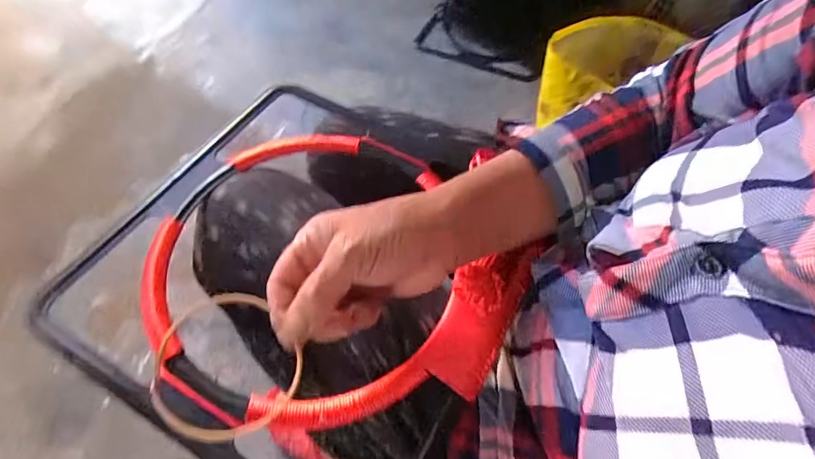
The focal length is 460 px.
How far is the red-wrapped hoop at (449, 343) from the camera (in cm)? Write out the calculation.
Edge pixels: (142, 275), (531, 275)
True size ≈ 32.8 cm
Apparent size = 531 - 142 = 389 px
Depth = focal length * true size / apparent size = 460 * 32.8 / 389 = 38.8 cm
